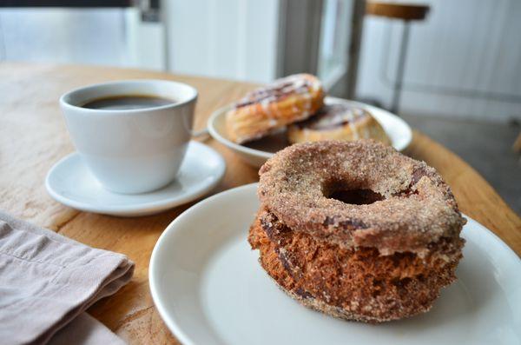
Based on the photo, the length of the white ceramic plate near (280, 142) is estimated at 143mm.
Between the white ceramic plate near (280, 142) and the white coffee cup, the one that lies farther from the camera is the white ceramic plate.
